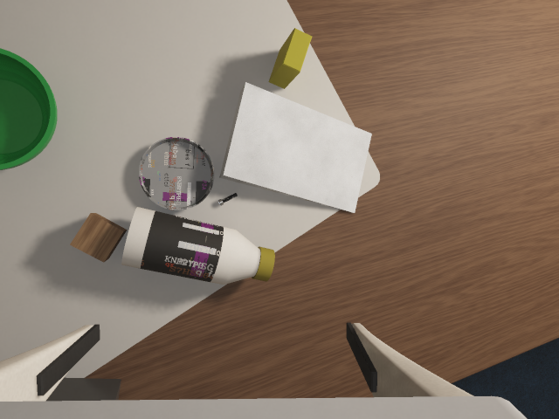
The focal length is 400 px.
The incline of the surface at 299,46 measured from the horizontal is 0 deg.
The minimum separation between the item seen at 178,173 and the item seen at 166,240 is 7 mm.
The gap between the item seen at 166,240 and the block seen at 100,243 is 5 mm.
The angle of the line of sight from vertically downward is 16 deg.
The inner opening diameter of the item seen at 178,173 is 65 mm.
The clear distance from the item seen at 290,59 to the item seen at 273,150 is 16 mm.
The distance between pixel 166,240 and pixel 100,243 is 56 mm.
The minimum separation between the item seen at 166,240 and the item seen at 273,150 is 45 mm.
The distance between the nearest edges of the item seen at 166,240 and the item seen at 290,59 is 149 mm.
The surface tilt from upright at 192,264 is 65 deg.
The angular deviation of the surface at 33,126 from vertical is 90 deg.
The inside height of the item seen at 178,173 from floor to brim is 8 mm.
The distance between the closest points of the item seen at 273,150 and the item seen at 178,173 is 6 mm.
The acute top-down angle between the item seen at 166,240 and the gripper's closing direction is 14 deg.
